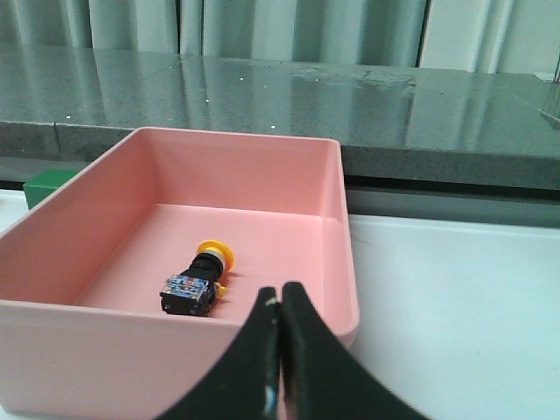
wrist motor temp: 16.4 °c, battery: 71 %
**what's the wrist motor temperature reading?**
16.4 °c

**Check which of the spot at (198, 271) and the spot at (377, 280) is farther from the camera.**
spot at (377, 280)

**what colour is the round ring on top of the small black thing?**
yellow

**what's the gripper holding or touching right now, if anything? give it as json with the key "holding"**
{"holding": null}

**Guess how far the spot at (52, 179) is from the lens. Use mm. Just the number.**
504

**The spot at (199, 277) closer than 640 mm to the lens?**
Yes

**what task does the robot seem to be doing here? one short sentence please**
it seems to be reaching toward the bin, maybe to pick up the small object inside.

